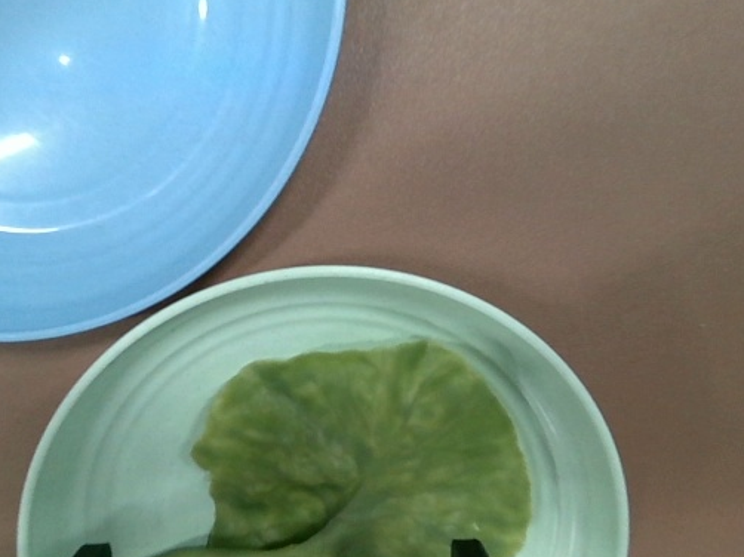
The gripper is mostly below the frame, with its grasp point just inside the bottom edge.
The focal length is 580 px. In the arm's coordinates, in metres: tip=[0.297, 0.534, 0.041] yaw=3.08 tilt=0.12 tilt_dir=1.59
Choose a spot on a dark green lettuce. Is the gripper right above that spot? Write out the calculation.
Dark green lettuce: pixel (363, 470)
Where the gripper would land: (288, 495)
Gap right in the image ≈ 0.026 m
Gap up in the image ≈ 0.009 m
Image right, in the arm's axes = (cos(yaw), sin(yaw)) = (cos(3.08), sin(3.08)) = (-0.998, 0.062)
Image up, in the arm's axes = (-sin(yaw), cos(yaw)) = (-0.062, -0.998)
Move = gap right × image right + gap up × image up = 0.026 × (-0.998, 0.062) + 0.009 × (-0.062, -0.998) = (-0.027, -0.007) m
New position = tip + move = (0.297, 0.534) + (-0.027, -0.007) = (0.270, 0.527) m
Length of the move = √((-0.027)² + (-0.007)²) = 0.028 m
Lined up (within 0.02 m)? 0.028 ≥ 0.02, so no
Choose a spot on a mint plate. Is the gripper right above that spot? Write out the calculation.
Mint plate: pixel (128, 428)
Where the gripper would land: (288, 495)
Gap right in the image ≈ -0.054 m
Gap up in the image ≈ 0.024 m
Image right, in the arm's axes = (cos(yaw), sin(yaw)) = (cos(3.08), sin(3.08)) = (-0.998, 0.062)
Image up, in the arm's axes = (-sin(yaw), cos(yaw)) = (-0.062, -0.998)
Move = gap right × image right + gap up × image up = -0.054 × (-0.998, 0.062) + 0.024 × (-0.062, -0.998) = (0.052, -0.027) m
New position = tip + move = (0.297, 0.534) + (0.052, -0.027) = (0.349, 0.507) m
Length of the move = √(0.052² + (-0.027)²) = 0.059 m
Lined up (within 0.02 m)? 0.059 ≥ 0.02, so no
